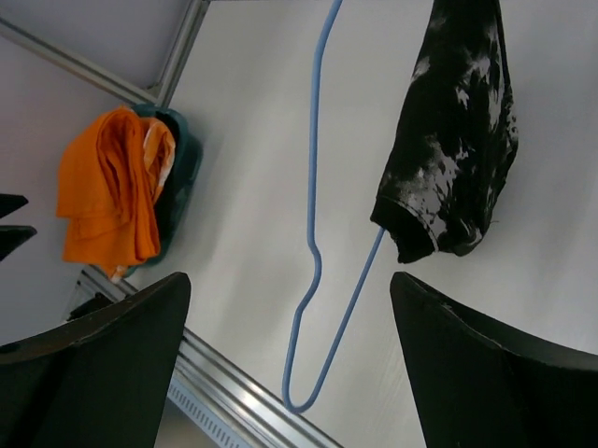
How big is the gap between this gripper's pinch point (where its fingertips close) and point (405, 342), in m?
0.050

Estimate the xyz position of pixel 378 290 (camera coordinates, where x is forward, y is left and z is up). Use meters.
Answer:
(0.544, -0.119, -0.095)

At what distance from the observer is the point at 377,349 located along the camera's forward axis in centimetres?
52.8

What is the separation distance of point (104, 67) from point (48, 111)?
16.0cm

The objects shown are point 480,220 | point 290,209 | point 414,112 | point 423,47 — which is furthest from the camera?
point 290,209

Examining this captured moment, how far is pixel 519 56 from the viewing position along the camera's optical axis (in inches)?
19.92

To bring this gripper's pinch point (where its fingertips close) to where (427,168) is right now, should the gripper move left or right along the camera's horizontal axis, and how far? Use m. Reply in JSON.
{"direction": "right", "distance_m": 0.090}

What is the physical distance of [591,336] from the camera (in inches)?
16.17

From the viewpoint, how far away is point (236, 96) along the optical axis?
0.773 meters

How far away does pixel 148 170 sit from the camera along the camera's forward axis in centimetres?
66.8

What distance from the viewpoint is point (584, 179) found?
44.2cm

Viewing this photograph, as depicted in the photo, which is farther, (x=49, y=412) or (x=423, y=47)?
(x=423, y=47)

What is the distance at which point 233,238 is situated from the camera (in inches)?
27.75

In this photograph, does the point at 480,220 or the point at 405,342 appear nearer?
the point at 405,342

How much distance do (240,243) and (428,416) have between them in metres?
0.604

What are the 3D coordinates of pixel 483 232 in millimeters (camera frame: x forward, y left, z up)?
(324, -164, -5)

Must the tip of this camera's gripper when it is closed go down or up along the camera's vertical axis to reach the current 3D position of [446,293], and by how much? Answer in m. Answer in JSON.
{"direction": "down", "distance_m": 0.071}

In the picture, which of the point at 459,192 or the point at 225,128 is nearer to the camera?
the point at 459,192

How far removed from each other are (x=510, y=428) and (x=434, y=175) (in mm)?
201

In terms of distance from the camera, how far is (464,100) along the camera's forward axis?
0.269 meters

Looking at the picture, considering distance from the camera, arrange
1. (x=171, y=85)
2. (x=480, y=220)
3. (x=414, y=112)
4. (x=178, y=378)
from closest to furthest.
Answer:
1. (x=414, y=112)
2. (x=480, y=220)
3. (x=178, y=378)
4. (x=171, y=85)

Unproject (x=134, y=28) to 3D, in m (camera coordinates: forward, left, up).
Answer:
(0.837, 0.381, 0.460)

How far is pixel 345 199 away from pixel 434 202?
35.7cm

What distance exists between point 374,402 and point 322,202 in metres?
0.317

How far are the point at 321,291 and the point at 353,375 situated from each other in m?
0.134

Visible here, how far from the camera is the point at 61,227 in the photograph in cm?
85.1

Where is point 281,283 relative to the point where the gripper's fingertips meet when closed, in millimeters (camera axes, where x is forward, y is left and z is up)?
(482, 26, -76)
